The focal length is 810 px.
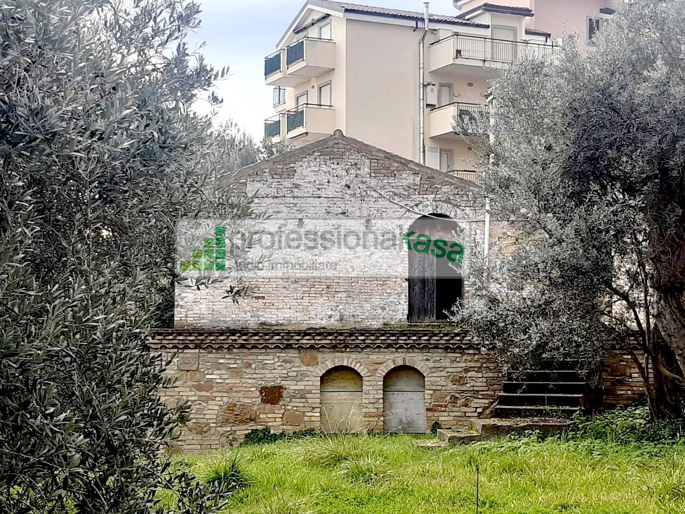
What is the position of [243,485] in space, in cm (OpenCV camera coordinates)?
(-122, 281, 999)

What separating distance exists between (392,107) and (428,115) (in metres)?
1.40

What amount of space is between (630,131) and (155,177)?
272 inches

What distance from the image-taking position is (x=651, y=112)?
1020 cm

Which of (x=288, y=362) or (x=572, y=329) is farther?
(x=288, y=362)

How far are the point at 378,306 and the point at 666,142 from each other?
952 centimetres

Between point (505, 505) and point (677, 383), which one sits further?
point (677, 383)

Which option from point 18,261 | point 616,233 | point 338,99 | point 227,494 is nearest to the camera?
point 18,261

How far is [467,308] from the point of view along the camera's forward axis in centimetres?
1393

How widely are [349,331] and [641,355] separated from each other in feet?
18.9

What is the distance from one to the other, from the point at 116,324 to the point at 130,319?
18.8 inches

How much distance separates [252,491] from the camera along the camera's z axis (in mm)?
9715

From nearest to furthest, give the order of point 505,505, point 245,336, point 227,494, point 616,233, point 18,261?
point 18,261 < point 227,494 < point 505,505 < point 616,233 < point 245,336

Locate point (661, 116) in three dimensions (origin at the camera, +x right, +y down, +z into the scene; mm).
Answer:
(3962, -1748, 10094)

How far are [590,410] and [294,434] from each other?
5845 mm

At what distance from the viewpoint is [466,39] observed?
29557 millimetres

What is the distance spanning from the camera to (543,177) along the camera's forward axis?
11.0 meters

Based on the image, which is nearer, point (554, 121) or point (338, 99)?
point (554, 121)

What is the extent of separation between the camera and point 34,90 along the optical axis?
175 inches

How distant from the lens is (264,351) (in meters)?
16.5

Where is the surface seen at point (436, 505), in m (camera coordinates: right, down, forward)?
(1.06, 2.80, 9.19)

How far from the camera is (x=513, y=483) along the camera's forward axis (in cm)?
1005

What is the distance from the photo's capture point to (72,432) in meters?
4.64
